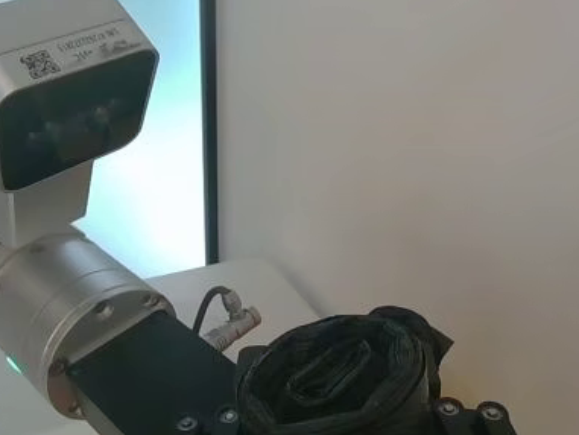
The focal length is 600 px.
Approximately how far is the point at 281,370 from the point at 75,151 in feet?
0.266

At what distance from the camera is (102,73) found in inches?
5.68

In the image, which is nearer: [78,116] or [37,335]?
[78,116]

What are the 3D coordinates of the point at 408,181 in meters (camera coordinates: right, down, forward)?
(0.094, -0.028, 0.473)

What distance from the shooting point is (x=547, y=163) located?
1.129 ft

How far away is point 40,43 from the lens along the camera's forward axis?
136mm

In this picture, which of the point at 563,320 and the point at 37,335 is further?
the point at 563,320

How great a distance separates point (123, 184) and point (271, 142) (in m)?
0.226

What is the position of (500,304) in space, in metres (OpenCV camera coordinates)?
(0.144, 0.060, 0.399)

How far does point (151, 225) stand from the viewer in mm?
833

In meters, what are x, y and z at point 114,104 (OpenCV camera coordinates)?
(-0.045, -0.029, 0.158)

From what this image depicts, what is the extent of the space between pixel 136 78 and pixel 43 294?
109mm

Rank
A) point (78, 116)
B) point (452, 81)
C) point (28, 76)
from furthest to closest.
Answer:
point (452, 81) > point (78, 116) > point (28, 76)

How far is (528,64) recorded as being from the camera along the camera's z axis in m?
0.347

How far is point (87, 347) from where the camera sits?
0.218 meters

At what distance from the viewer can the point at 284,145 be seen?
65.3 centimetres

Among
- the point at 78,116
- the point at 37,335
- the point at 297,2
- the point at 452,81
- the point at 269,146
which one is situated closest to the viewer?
the point at 78,116

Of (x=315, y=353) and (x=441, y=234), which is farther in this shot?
(x=441, y=234)

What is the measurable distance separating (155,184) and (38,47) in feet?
2.237

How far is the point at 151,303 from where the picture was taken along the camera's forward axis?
23.4cm

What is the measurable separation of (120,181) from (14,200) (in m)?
0.622

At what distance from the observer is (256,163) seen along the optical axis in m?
0.731

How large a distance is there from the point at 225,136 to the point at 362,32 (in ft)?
1.113
